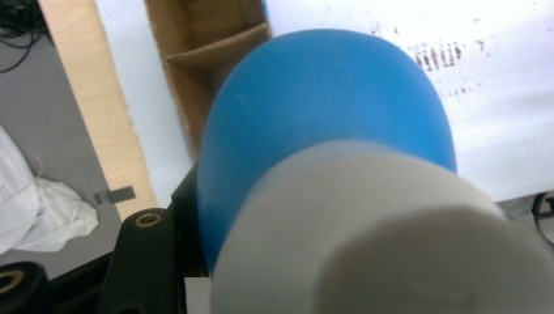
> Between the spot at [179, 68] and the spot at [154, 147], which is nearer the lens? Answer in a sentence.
It's the spot at [179, 68].
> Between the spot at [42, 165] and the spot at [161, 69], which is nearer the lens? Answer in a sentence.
It's the spot at [161, 69].
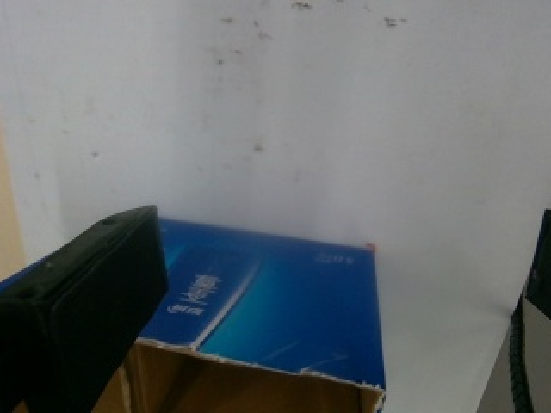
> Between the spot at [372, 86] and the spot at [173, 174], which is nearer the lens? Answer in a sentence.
It's the spot at [372, 86].
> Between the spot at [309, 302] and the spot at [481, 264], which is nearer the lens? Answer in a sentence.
It's the spot at [309, 302].
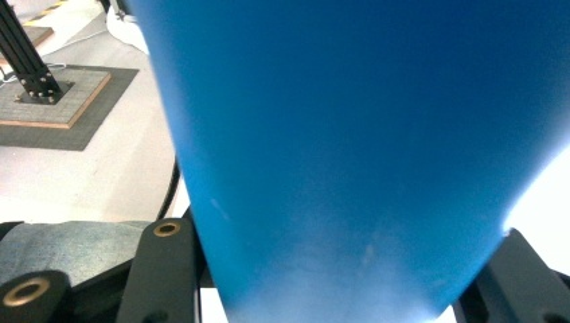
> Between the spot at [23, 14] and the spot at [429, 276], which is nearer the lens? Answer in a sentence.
It's the spot at [429, 276].
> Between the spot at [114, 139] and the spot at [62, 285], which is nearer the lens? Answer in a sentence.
It's the spot at [62, 285].
